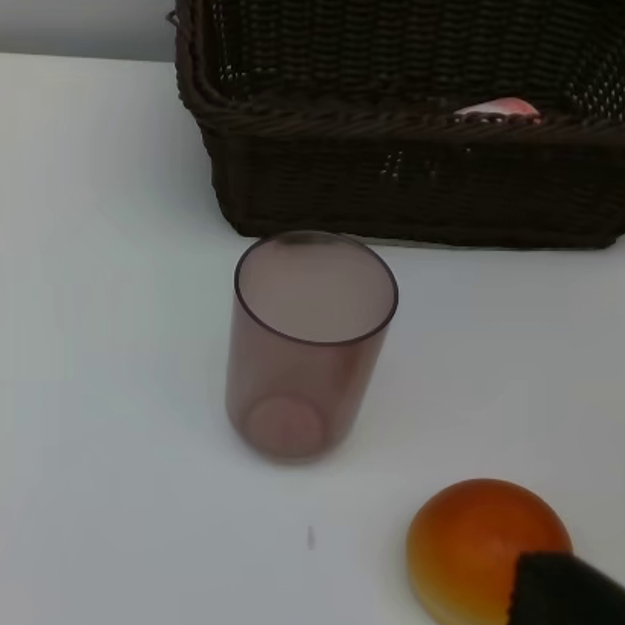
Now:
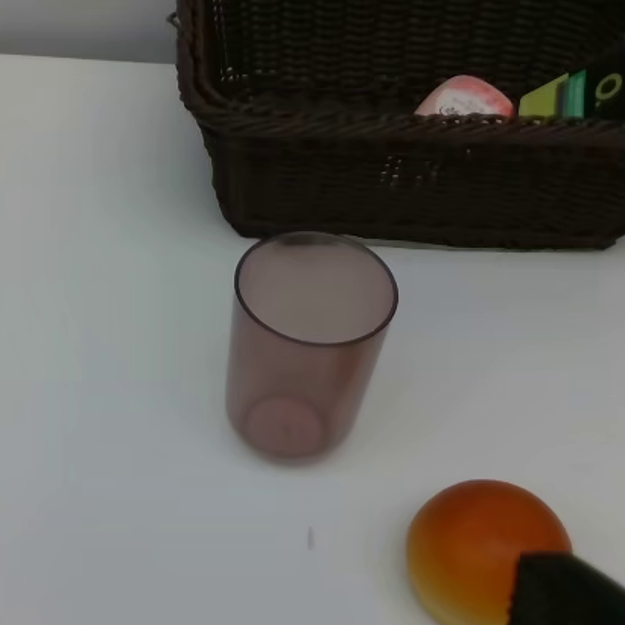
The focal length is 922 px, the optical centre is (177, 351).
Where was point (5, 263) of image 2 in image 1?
[4, 263]
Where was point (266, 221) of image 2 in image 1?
[266, 220]
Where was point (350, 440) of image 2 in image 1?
[350, 439]
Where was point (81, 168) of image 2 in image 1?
[80, 167]
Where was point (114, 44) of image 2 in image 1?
[113, 43]
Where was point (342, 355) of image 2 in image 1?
[343, 354]
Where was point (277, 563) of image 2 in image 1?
[277, 563]
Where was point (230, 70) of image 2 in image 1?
[229, 69]
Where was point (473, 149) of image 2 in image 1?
[473, 148]
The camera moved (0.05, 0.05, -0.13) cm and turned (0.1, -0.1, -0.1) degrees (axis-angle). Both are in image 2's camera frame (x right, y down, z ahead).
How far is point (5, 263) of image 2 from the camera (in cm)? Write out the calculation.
Match in image 1: (4, 263)
Lens distortion: small
Without the rotation = (4, 263) rotated by (-0.1, 0.1, 0.1) degrees = (6, 264)
Shift in x = 6 - 5 = 1 px, too small to triangulate
Estimated depth ~ 54.1 cm
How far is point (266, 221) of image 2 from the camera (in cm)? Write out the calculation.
Match in image 1: (266, 220)
Lens distortion: small
Without the rotation = (266, 220) rotated by (-0.1, 0.1, 0.1) degrees = (268, 222)
Shift in x = 268 - 266 = 2 px, too small to triangulate
Estimated depth ~ 54.4 cm
